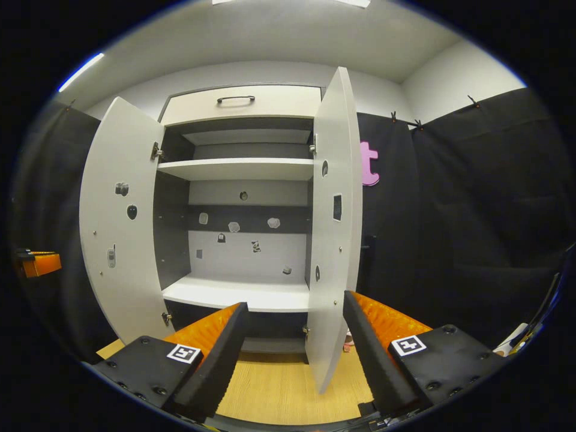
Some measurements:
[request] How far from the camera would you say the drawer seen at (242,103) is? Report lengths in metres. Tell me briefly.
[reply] Depth: 0.182 meters.
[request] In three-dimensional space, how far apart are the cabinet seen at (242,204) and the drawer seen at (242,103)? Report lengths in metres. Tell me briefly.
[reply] It comes to 0.170 meters.
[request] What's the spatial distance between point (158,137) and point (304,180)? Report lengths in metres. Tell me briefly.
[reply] About 0.222 meters, straight-line.
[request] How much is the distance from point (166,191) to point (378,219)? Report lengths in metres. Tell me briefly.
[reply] It comes to 0.404 meters.
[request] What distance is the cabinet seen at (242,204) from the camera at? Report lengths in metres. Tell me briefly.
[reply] 0.294 meters, roughly.
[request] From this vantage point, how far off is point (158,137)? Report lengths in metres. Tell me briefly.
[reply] It's about 0.176 meters away.
